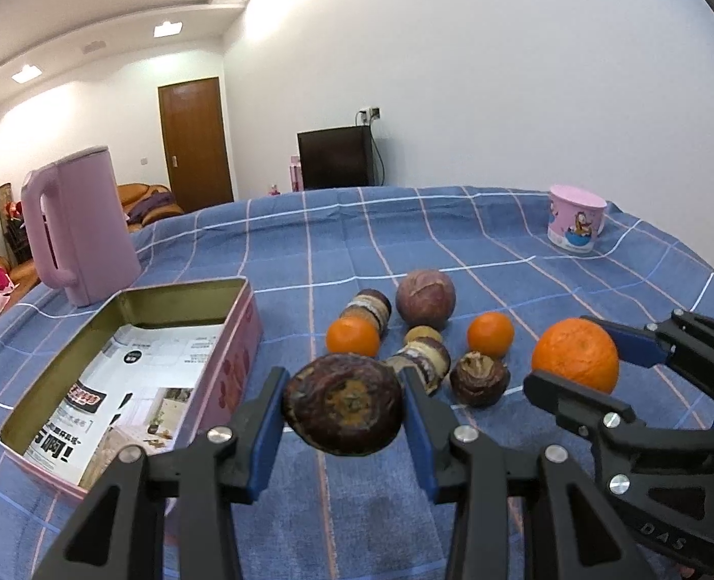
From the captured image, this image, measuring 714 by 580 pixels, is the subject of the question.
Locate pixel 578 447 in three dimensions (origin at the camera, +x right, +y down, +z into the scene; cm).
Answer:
(13.2, 9.1, 13.1)

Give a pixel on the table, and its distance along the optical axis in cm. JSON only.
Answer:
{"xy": [479, 265], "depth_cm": 35.4}

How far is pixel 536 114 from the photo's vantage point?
904mm

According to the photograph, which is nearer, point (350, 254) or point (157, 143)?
point (350, 254)

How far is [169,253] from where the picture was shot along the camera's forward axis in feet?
1.43

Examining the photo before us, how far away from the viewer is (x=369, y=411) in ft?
0.32

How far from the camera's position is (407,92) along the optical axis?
4.490 ft

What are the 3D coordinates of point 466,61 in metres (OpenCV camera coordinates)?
(0.491, -0.997, 1.030)

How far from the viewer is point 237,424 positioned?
0.08 m

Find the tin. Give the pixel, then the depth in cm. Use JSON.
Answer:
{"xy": [245, 325], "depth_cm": 21.5}

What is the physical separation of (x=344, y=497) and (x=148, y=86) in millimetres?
4738

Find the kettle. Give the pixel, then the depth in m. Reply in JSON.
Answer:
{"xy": [80, 229], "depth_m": 0.287}

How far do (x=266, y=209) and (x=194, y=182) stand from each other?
4146 mm

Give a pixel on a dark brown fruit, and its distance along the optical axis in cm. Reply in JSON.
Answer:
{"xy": [343, 411], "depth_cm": 9.6}

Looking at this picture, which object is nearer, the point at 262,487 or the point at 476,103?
the point at 262,487

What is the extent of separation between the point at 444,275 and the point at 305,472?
0.17 meters

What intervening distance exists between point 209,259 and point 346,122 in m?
1.80

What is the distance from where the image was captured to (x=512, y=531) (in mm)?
99

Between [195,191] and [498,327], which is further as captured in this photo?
[195,191]

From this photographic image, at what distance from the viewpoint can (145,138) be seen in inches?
120.12

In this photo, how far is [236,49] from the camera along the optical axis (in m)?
2.83
